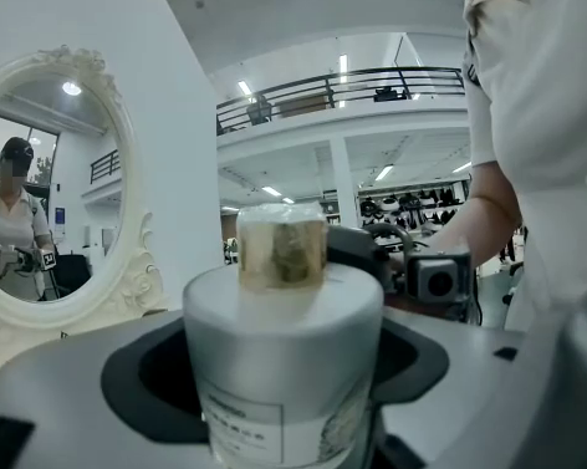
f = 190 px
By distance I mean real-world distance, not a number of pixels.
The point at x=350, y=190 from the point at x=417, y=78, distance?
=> 267 cm
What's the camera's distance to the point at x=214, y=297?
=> 8 cm
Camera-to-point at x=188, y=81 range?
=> 70 cm
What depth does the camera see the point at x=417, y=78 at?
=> 246 cm
